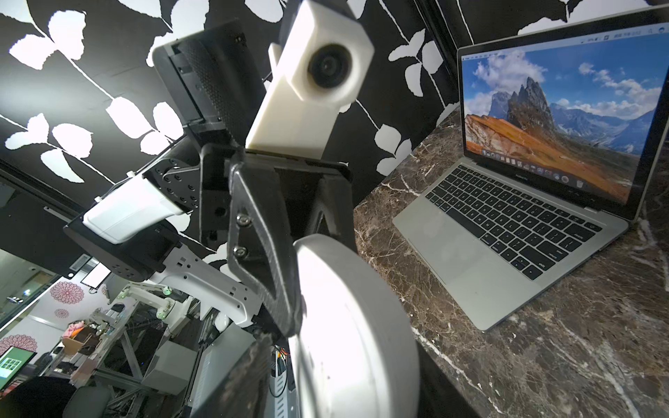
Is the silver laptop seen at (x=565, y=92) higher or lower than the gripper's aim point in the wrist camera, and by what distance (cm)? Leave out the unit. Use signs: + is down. -8.6
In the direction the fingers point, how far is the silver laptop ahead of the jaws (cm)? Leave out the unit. 26.6
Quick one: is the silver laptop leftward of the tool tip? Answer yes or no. no
